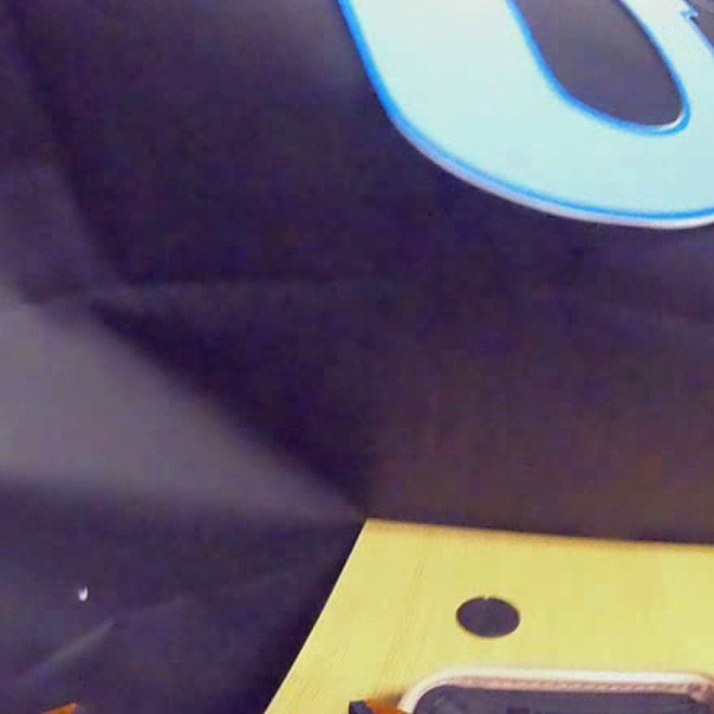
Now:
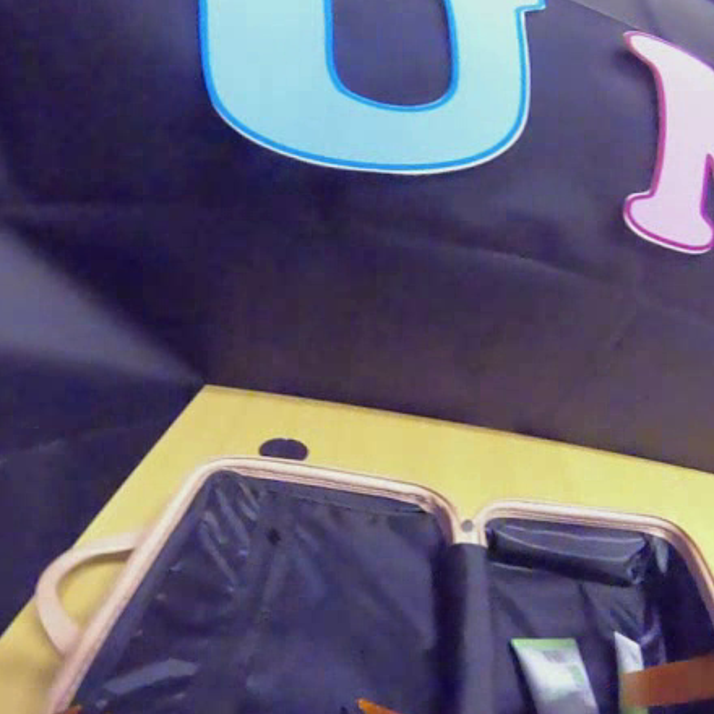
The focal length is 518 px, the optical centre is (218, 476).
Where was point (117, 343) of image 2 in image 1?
[252, 472]
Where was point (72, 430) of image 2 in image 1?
[200, 584]
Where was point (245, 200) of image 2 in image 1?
[449, 271]
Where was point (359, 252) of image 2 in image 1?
[593, 342]
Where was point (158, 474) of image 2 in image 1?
[335, 656]
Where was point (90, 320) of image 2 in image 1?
[226, 446]
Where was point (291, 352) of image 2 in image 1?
[494, 478]
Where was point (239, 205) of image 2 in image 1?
[440, 279]
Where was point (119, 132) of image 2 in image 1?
[256, 172]
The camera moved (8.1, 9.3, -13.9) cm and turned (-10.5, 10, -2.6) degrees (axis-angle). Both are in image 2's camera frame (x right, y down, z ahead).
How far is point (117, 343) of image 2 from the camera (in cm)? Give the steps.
In image 1: (252, 472)
Lens distortion: too large to triangulate
Estimated depth ≈ 57.7 cm
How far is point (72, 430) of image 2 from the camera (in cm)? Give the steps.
In image 1: (200, 584)
Lens distortion: too large to triangulate
Estimated depth ≈ 60.5 cm
